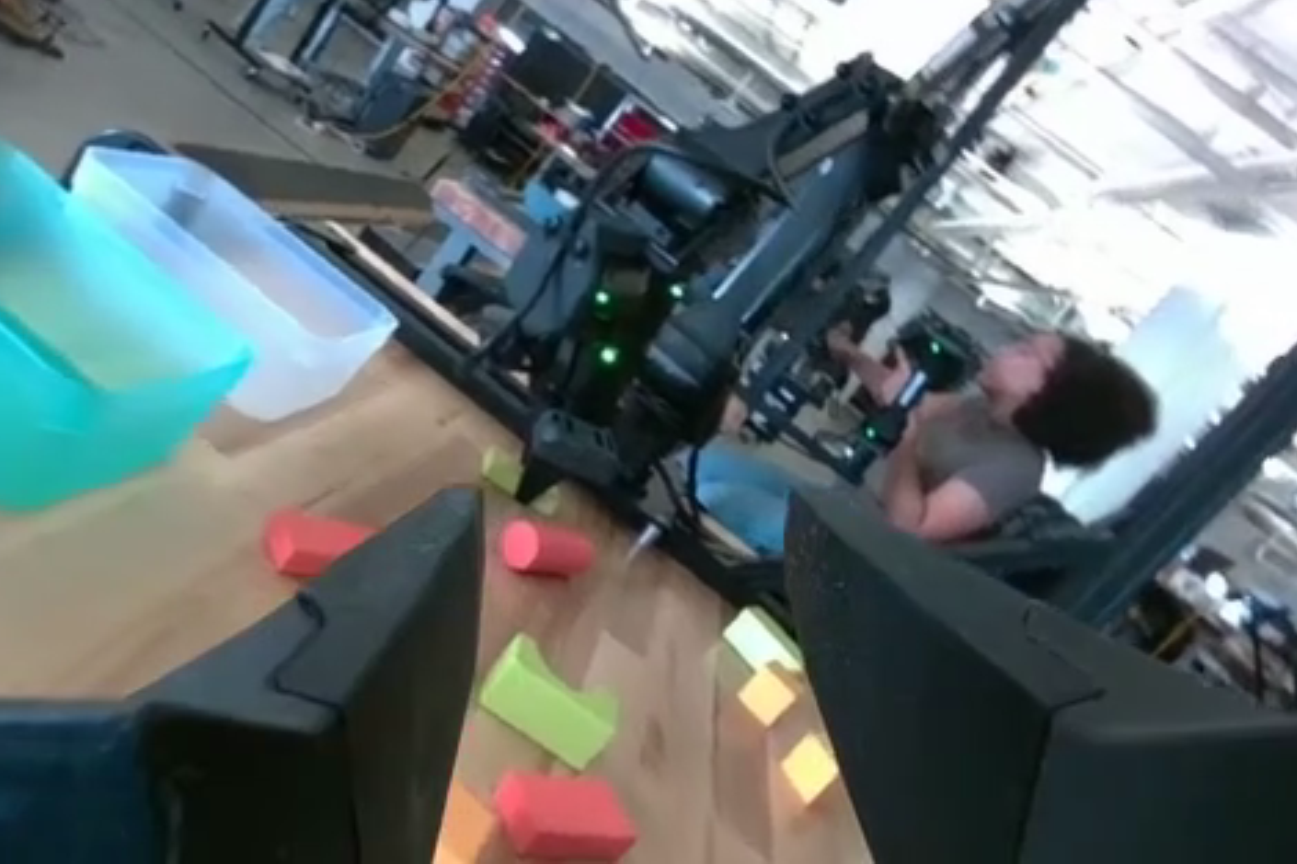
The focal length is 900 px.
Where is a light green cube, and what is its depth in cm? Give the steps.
Pixel: (567, 716)
Edges: (494, 664), (607, 742)
Span in pixels = sqrt((607 - 494)^2 + (742 - 664)^2) = 137 px
Actual span: about 6.5 cm
Distance from the camera = focal length * actual span / span in pixels = 900 * 6.5 / 137 = 42.7 cm
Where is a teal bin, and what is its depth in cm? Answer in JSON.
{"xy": [26, 398], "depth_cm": 31.6}
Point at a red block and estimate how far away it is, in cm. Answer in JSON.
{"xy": [567, 821], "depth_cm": 37.2}
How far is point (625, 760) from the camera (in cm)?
46.3
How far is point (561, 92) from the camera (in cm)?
451.4
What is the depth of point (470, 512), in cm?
9.5
